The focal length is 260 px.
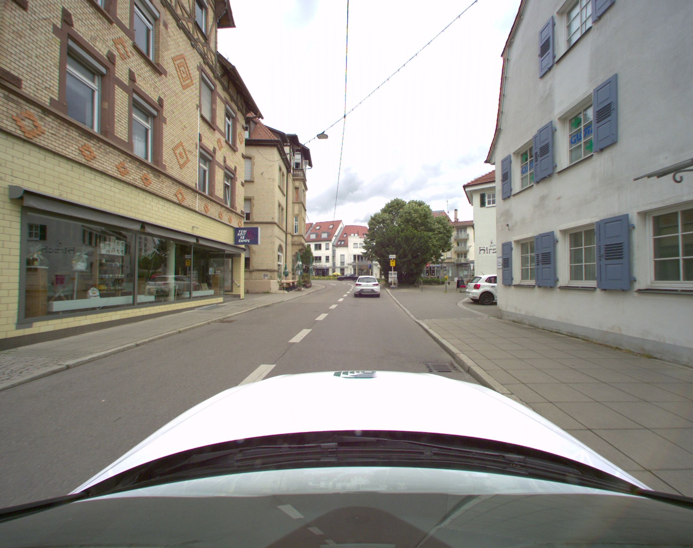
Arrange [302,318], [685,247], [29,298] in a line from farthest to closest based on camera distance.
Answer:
1. [302,318]
2. [29,298]
3. [685,247]

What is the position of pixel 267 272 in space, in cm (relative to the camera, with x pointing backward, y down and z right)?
(-2074, 0, -671)

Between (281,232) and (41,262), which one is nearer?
(41,262)

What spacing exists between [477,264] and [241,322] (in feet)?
57.1

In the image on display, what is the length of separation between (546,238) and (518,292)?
1.87 metres

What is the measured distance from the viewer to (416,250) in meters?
24.4

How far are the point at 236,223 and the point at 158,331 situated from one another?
28.5 feet

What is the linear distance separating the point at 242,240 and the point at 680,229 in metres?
14.4

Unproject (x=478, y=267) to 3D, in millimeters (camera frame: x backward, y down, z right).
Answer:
(-19572, -360, 9565)

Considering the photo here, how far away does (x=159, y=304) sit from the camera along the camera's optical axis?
8.52 meters

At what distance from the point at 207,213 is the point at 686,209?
13800mm

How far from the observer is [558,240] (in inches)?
246

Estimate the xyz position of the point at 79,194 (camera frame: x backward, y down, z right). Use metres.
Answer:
(-6.10, -1.81, -6.40)

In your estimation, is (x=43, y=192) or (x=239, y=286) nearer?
(x=43, y=192)

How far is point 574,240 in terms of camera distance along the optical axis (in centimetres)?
623

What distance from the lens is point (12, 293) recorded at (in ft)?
16.1

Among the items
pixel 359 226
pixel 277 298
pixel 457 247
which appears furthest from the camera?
pixel 359 226

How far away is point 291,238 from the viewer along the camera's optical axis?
86.6ft

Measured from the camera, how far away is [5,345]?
189 inches

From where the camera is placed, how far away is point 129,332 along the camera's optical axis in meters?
6.34

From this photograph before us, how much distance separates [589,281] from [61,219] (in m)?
11.9

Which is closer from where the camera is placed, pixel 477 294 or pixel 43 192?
pixel 43 192

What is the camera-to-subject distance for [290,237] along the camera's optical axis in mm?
25443
